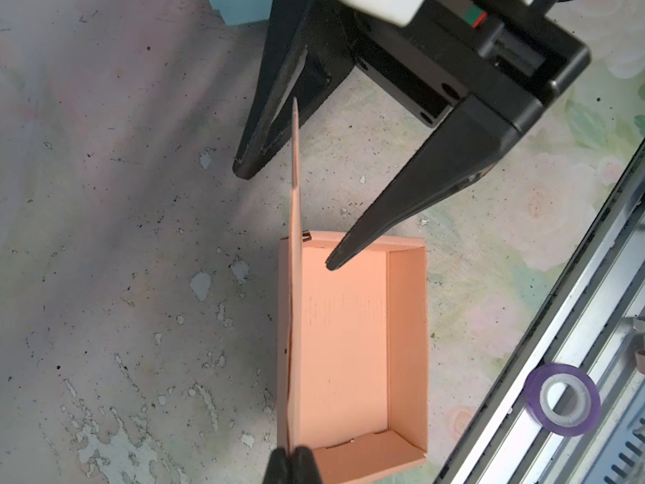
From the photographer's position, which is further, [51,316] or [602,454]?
[602,454]

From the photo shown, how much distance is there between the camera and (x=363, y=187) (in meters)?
0.330

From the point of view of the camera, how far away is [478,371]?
12.98 inches

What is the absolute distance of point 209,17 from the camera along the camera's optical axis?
1.073 ft

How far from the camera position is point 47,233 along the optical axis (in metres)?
0.300

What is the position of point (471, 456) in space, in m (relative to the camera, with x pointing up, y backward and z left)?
(-0.169, -0.324, -0.123)

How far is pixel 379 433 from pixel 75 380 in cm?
25.4

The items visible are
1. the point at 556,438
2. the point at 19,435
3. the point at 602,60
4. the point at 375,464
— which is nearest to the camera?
the point at 375,464

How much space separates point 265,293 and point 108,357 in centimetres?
14.2

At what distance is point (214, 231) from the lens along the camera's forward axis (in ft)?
1.031

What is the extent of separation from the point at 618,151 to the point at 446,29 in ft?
1.048

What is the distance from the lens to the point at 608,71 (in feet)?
1.182

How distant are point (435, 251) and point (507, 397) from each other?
0.129m

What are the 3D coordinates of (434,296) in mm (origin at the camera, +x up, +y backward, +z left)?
(-45, -330, -94)

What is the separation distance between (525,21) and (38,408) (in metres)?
0.395

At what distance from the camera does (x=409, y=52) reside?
0.437ft

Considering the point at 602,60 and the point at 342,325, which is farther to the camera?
the point at 602,60

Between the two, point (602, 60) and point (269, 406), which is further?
point (602, 60)

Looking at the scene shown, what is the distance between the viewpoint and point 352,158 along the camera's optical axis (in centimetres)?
33.1

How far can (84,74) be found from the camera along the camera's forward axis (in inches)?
12.31

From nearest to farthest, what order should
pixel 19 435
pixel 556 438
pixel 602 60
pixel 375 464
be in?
pixel 375 464 → pixel 19 435 → pixel 556 438 → pixel 602 60

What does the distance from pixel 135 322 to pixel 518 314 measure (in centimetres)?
32.9

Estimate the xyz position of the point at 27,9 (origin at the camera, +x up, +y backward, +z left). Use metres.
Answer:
(0.194, -0.312, 0.264)
